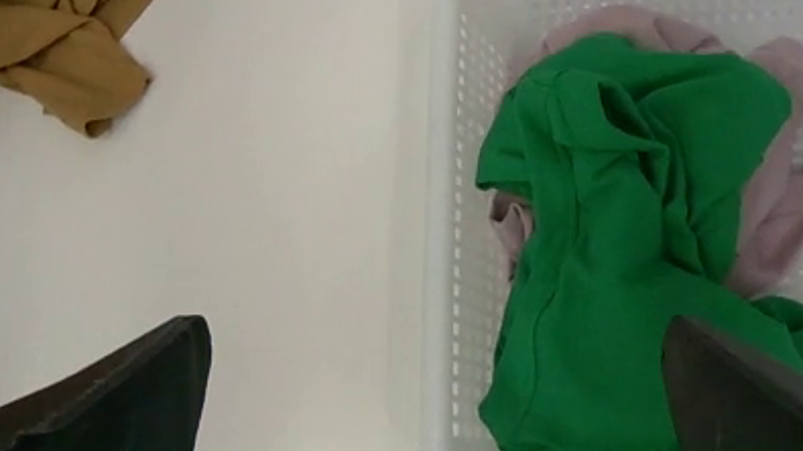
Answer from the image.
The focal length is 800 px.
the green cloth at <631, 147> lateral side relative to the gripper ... right
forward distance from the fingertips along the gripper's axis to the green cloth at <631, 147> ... 21.0 centimeters
